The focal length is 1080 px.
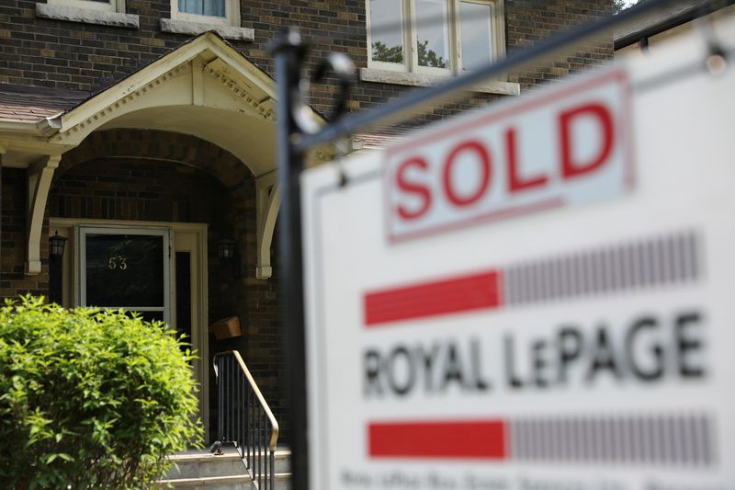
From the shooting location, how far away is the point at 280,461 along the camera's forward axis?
32.7 ft

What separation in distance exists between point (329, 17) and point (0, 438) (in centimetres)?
658

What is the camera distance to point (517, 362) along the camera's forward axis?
2393 millimetres

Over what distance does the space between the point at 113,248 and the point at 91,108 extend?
2520 mm

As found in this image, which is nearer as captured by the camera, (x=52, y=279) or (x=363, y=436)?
(x=363, y=436)

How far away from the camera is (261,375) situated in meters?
11.7

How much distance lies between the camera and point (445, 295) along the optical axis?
8.50 feet

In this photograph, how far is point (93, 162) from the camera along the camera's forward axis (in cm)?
1140

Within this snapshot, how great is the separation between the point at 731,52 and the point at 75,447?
620 cm

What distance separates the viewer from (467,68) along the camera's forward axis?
1319 cm

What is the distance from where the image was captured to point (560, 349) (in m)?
2.31

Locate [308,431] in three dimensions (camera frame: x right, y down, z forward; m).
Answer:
(-0.16, 0.50, 2.91)

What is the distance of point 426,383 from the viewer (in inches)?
103

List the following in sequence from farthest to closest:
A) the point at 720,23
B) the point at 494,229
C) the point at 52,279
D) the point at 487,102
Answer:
the point at 487,102 → the point at 52,279 → the point at 494,229 → the point at 720,23

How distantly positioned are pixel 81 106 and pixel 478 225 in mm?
7344

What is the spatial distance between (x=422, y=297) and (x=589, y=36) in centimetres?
74

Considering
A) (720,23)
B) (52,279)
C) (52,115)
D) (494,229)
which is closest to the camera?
(720,23)

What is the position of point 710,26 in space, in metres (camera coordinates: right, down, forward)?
(0.67, -0.42, 2.09)

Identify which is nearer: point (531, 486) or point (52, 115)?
point (531, 486)

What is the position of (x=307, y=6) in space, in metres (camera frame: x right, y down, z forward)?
(-0.67, -2.67, 12.08)

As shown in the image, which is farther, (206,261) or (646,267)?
(206,261)

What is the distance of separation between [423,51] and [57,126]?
5176mm

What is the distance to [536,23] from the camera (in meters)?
13.6
